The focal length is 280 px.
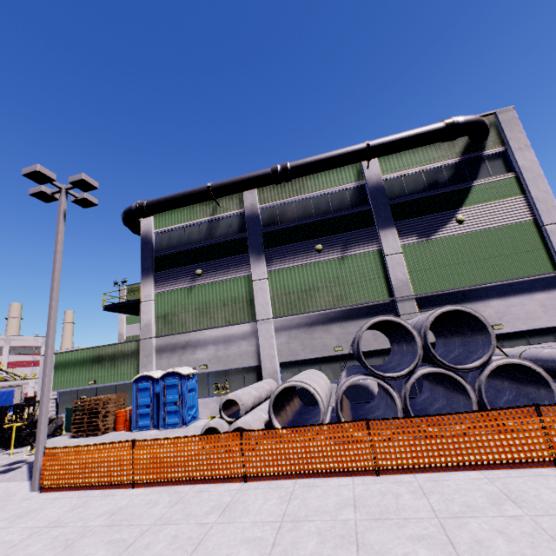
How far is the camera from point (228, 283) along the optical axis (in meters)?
18.0

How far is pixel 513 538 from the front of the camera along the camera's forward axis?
146 inches

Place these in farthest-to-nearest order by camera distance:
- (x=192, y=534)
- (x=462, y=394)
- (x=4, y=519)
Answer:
(x=462, y=394) → (x=4, y=519) → (x=192, y=534)

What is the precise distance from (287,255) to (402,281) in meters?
6.85

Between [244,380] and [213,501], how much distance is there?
10.6m

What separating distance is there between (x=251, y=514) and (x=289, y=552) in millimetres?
1365

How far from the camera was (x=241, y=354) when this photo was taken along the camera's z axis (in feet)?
54.6

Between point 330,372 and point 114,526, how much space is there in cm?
1175

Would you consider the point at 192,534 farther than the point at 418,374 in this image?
No

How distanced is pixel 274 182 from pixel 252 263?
17.3 ft

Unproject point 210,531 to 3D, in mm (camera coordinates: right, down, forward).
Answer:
(-1157, 4352, 4777)

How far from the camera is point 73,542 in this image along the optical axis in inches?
197

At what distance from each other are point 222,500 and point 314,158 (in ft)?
54.1

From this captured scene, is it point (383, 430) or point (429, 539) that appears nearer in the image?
point (429, 539)

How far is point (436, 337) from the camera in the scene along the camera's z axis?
13.4 m

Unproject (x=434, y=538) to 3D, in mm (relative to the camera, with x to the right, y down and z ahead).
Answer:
(2198, 3647, 3896)

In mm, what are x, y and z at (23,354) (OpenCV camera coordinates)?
(-58184, 17544, 63438)

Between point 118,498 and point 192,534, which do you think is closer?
point 192,534

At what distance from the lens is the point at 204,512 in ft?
17.8

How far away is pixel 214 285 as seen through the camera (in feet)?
59.6

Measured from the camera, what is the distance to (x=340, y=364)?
15.4 meters

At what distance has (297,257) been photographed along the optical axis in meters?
17.3

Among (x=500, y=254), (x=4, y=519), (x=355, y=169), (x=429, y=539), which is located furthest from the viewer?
(x=355, y=169)
